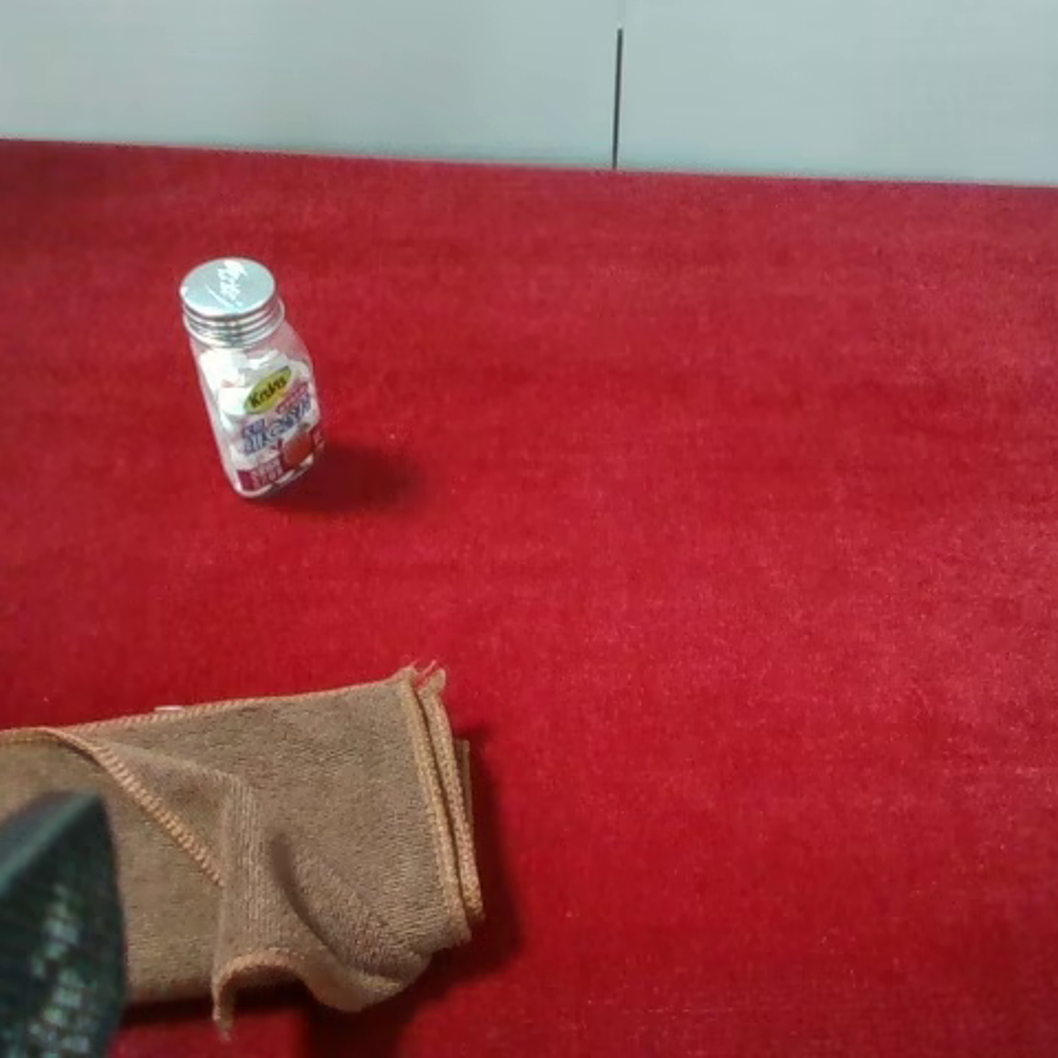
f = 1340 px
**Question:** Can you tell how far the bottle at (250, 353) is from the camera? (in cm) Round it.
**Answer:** I'd say 46 cm.

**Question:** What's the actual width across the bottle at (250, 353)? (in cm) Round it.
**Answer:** Maybe 4 cm.

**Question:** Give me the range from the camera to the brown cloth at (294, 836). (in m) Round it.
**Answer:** The brown cloth at (294, 836) sits about 0.39 m away.

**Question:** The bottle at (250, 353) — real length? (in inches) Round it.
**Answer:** Best guess, 3 in.

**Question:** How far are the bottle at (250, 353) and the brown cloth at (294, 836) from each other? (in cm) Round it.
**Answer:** Approximately 17 cm.

